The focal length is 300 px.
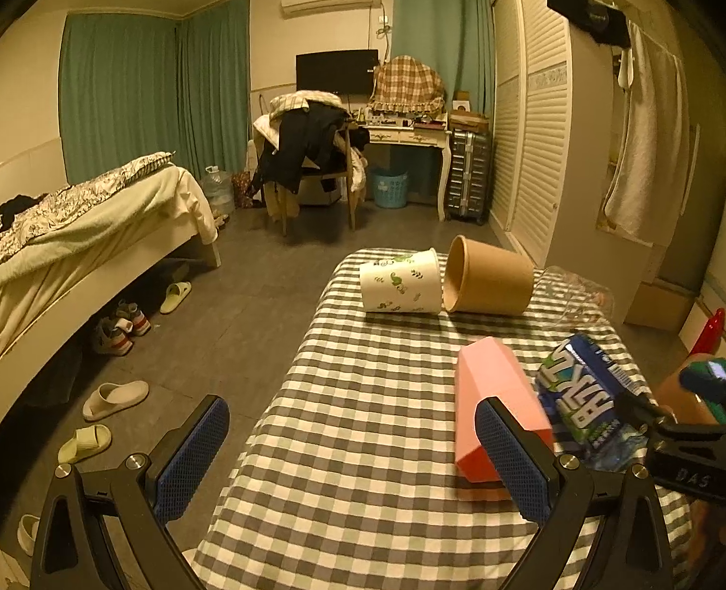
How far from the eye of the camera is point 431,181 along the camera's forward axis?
2.361m

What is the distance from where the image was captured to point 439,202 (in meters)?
2.161

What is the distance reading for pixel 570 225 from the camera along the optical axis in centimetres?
98.5

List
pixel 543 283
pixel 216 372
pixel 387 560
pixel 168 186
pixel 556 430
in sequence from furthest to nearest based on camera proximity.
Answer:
pixel 168 186, pixel 216 372, pixel 543 283, pixel 556 430, pixel 387 560

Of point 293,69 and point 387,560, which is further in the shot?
point 293,69

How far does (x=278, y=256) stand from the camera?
1.648m

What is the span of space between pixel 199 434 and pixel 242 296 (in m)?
1.316

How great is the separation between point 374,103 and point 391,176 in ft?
2.125

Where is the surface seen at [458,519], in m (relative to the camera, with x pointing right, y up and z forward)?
(0.062, -0.139, 0.141)

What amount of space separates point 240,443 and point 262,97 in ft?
9.748

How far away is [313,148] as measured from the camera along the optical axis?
1.378 meters

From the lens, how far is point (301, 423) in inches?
8.14

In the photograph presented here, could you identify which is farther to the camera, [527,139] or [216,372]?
[527,139]

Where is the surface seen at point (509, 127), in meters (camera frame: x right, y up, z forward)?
(1.026, 1.182, 1.666)

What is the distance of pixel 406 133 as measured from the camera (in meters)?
1.944

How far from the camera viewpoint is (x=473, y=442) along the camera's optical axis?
0.486 feet

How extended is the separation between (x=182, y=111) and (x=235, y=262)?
249.8 cm
